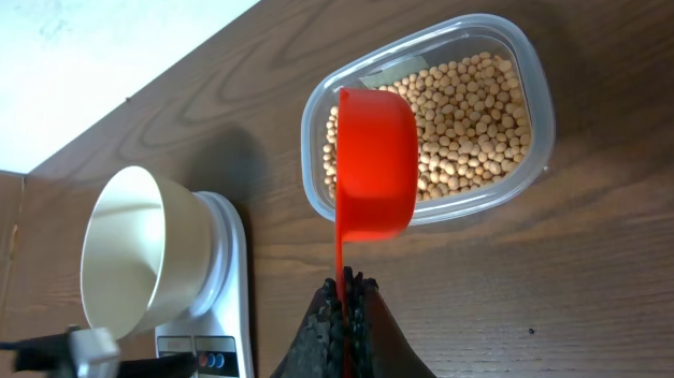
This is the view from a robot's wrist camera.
how much further is the point at 172,279 than the point at 592,222 from the cam
~87 mm.

how much further is the point at 53,75 than the point at 431,49 from the cam
~313 mm.

how much further is the point at 459,53 than the point at 522,97 from the cam
~31 mm.

